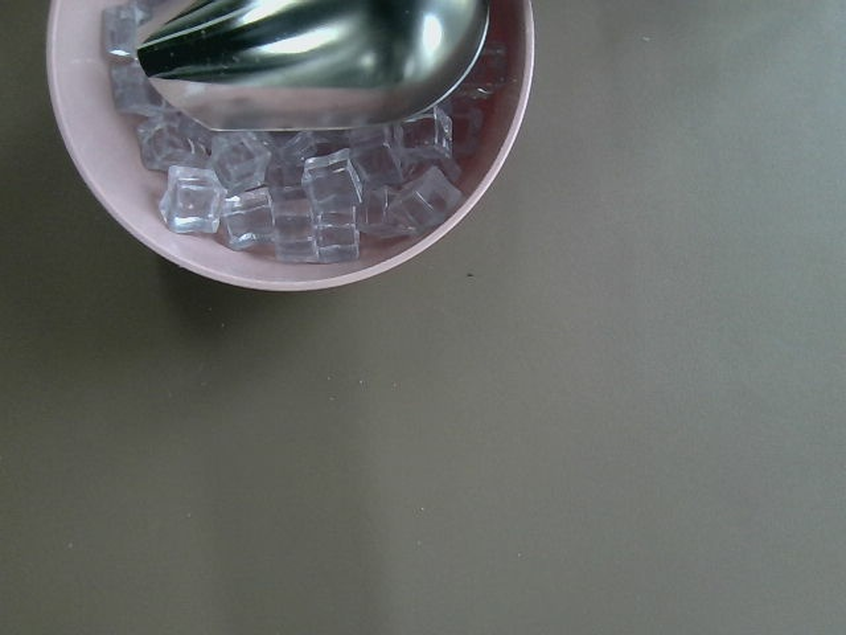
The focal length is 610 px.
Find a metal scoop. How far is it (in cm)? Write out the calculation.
Position in the image: (245, 65)
Edge pixels: (140, 64), (472, 64)
Size in the image = 472 − 140 = 332 px
Real size ≈ 14.1 cm
Depth = focal length × real size / size in the image = 610 × 14.1 / 332 = 25.9 cm
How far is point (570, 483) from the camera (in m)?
0.342
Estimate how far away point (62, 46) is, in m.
0.253
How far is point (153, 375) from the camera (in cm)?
34.5
